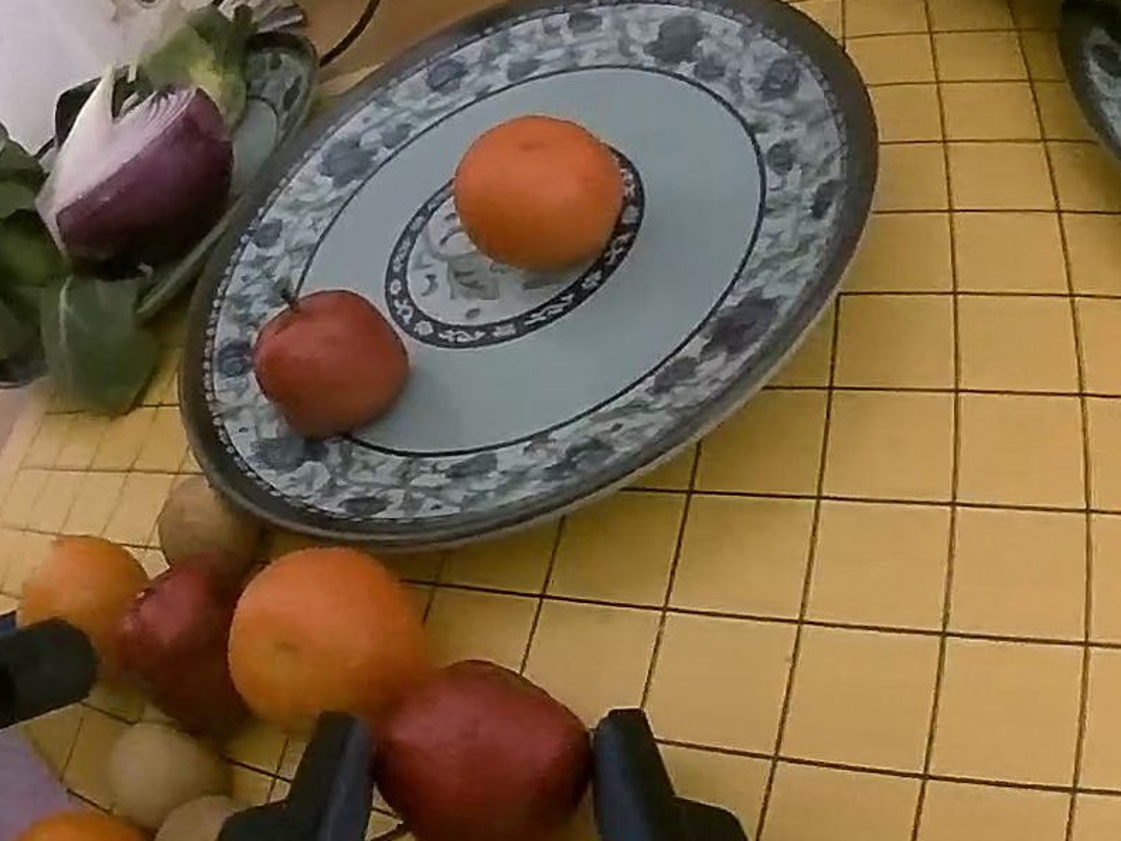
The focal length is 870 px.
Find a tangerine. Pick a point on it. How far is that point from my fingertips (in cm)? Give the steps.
Where the fingertips would meet: at (493, 749), depth ≈ 12.9 cm
Tangerine: at (535, 184), depth ≈ 16.5 cm
Forward = object depth − fingertip depth = 16.5 − 12.9 = 3.6 cm
Right of the fingertips ≈ 0.9 cm
Down from the fingertips ≈ -10.1 cm
Straight-line distance = √(forward² + right² + down²) = √(3.6² + 0.9² + (-10.1)²) = 10.8 cm
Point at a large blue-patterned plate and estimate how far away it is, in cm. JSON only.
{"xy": [551, 388], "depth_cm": 17.1}
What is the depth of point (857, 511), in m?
0.136
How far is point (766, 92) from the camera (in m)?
0.178
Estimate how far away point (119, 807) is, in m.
0.158
